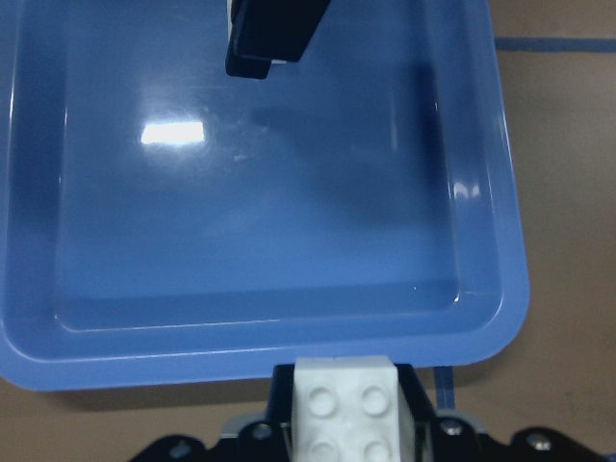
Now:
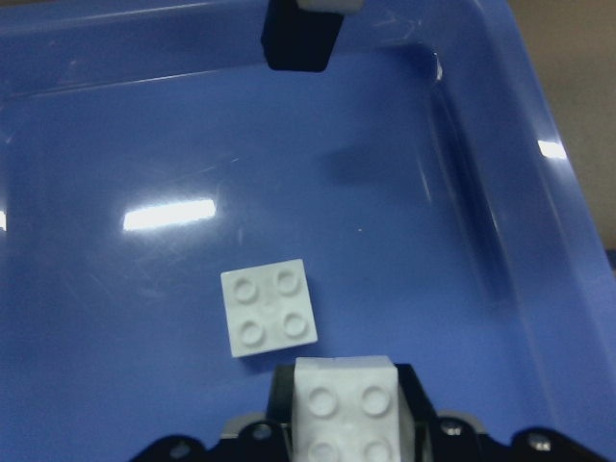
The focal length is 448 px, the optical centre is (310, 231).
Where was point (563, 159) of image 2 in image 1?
out of view
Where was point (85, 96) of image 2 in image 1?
out of view
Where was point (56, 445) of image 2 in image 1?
[107, 101]
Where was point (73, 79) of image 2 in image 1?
out of view
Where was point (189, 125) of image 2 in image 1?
out of view
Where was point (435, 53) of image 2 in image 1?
out of view
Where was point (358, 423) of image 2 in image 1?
moved
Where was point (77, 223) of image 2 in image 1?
out of view
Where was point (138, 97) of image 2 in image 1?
out of view
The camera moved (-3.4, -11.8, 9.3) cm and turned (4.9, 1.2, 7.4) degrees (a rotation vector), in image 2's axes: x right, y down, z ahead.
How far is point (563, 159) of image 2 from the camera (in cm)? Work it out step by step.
Match in image 1: out of view, so can't triangulate
Estimated depth ~ 17.5 cm
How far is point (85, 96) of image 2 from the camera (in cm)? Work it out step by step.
Match in image 1: out of view, so can't triangulate
Estimated depth ~ 20.8 cm
